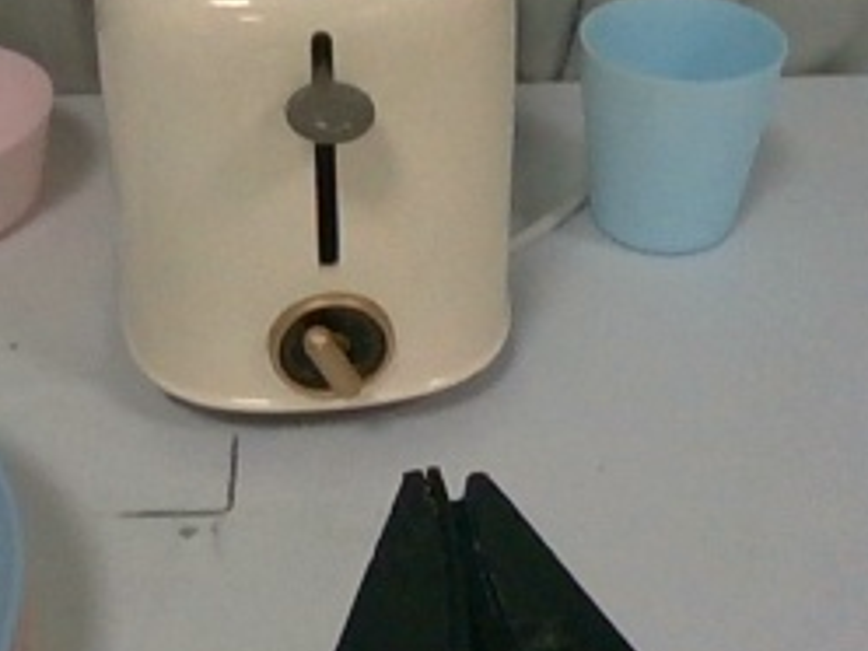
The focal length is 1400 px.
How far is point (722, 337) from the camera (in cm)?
50.8
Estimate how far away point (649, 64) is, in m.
0.575
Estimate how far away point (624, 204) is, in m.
0.551
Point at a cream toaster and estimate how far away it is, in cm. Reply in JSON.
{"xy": [302, 68], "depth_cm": 40.0}
